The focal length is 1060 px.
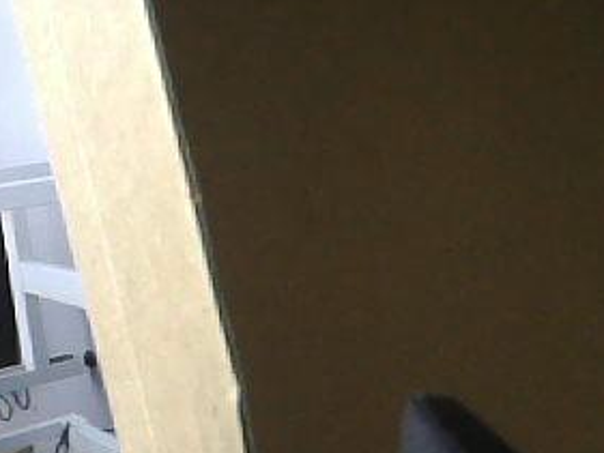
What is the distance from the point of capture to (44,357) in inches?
117.46

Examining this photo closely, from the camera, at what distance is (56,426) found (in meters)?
2.860

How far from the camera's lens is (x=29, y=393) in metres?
3.328

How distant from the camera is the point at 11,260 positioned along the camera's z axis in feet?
9.632

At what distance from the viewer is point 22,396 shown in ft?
11.013

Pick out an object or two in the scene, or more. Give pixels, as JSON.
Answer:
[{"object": "upright wall", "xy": [140, 278]}]

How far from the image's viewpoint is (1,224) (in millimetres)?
3169
